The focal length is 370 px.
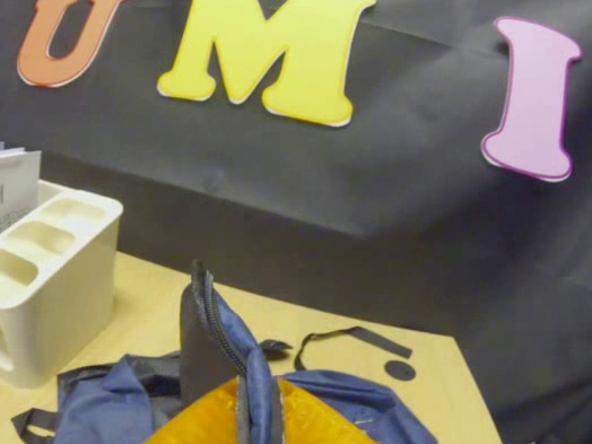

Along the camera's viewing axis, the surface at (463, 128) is 513 mm out.
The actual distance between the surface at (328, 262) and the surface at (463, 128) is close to 338 mm.
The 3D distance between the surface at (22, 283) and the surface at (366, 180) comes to 509 mm.
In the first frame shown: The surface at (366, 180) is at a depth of 576 mm.
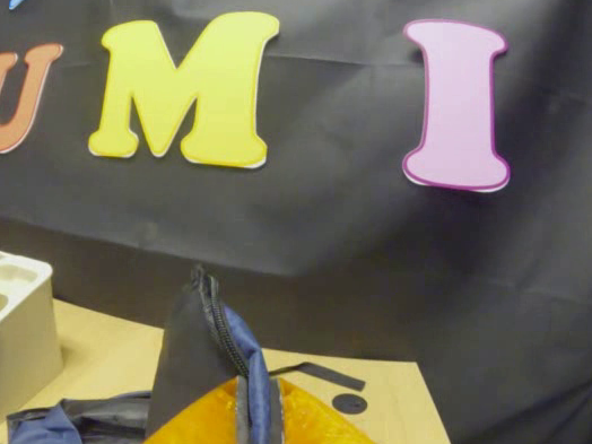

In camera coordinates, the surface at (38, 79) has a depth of 626 mm.
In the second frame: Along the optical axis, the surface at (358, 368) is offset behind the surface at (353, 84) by 93 mm.
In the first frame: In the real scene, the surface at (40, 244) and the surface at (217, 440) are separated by 410 mm, point to point.
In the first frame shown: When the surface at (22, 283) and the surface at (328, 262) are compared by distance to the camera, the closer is the surface at (22, 283).
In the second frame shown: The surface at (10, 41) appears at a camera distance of 631 mm.
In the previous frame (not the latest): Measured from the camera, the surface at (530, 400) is 594 mm away.
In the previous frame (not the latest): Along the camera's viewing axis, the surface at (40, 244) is 375 mm out.
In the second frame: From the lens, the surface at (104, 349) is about 564 mm away.
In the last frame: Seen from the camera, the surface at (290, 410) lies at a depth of 109 mm.
